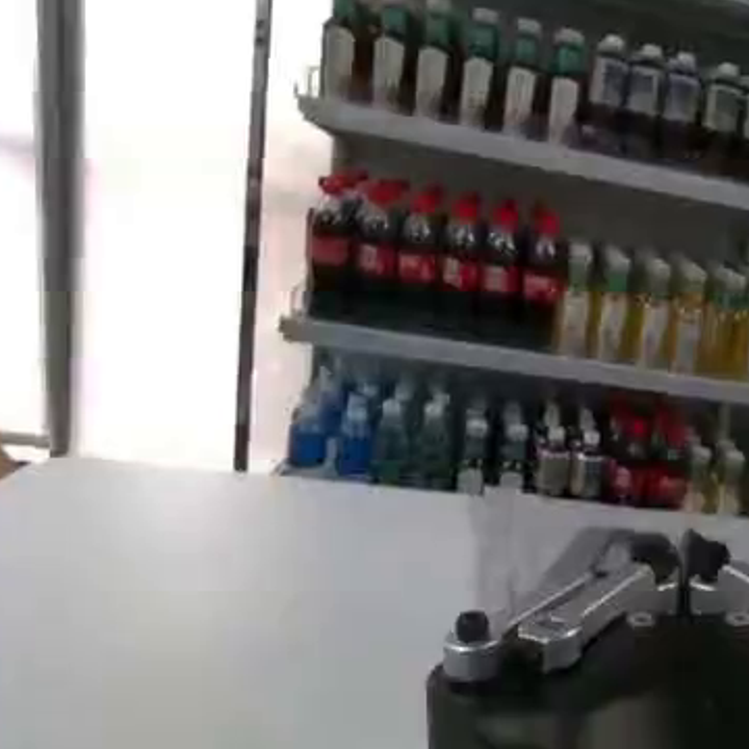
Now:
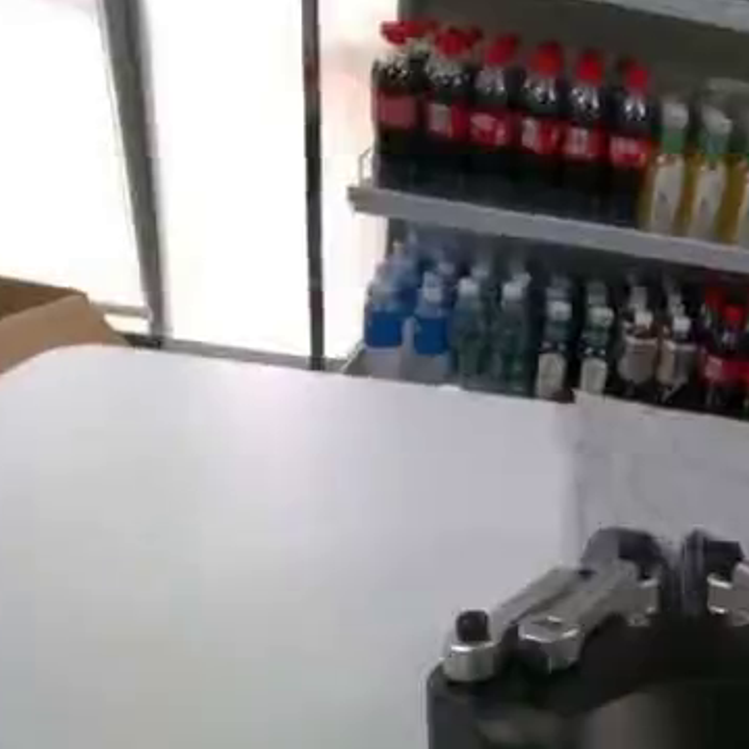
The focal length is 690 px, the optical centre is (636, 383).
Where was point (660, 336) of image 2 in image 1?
[572, 449]
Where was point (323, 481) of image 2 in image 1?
[279, 551]
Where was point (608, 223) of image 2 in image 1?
[523, 348]
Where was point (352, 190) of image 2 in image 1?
[284, 321]
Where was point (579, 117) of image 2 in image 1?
[496, 256]
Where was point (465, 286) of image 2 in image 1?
[388, 407]
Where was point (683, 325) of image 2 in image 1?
[593, 439]
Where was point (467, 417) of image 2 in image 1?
[395, 503]
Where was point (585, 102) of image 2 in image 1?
[502, 244]
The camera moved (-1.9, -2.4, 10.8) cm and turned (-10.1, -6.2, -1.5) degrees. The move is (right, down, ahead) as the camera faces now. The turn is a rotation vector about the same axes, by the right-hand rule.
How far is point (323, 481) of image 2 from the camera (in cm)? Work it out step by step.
Same point in image 1: (279, 551)
Lens distortion: small
With the camera's turn undone = (279, 551) rotated by (10.1, 6.2, 1.5) degrees = (374, 414)
Parallax in y = 414 - 481 = -67 px
Pixels from centre = 414 - 383 = 31 px
Depth = (focal length * move down - pixels from centre * move ahead) / parallax = (690 * (-2.4) - 31 * 10.8) / (-67) = (-1656 - 334.8) / (-67) = -1990.8 / (-67) = 29.7 cm
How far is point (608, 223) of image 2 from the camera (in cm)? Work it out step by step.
Same point in image 1: (523, 348)
Lens distortion: small
With the camera's turn undone = (523, 348) rotated by (10.1, 6.2, 1.5) degrees = (600, 223)
Parallax in x = 600 - 608 = -8 px, too small to triangulate
Depth ≈ 110.5 cm
